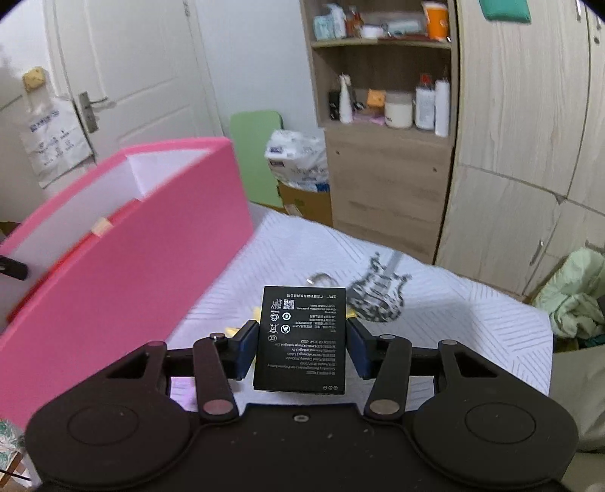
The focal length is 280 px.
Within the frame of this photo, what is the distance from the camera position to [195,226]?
21.8cm

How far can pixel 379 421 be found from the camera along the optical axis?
0.05 meters

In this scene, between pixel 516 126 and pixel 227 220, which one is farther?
pixel 516 126

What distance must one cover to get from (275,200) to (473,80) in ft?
4.17

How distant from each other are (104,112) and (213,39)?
73.0cm

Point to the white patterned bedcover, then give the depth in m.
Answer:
(454,314), 0.200 m

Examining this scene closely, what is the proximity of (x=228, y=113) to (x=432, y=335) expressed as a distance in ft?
5.58

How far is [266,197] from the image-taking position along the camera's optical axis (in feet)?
5.53

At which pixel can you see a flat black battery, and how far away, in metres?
(301, 337), 0.126 metres

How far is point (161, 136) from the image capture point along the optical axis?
1232 mm

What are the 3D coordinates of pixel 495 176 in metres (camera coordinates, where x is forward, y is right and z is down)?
(0.656, 0.574, -0.255)

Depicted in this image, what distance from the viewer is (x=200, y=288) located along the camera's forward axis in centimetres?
24.0

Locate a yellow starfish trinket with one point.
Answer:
(257, 312)

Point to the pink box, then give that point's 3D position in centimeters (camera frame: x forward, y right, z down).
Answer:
(125, 242), at (16.0, -11.5, -1.3)

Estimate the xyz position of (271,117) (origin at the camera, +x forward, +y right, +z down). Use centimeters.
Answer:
(135.5, -15.6, -77.6)

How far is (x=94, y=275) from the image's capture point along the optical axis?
0.463 ft

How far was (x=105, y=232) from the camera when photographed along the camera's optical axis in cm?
14.4

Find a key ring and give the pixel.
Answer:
(320,279)

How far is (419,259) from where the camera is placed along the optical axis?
1.06 meters

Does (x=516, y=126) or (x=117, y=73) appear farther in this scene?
(x=117, y=73)

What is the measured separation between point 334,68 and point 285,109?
1.609 ft
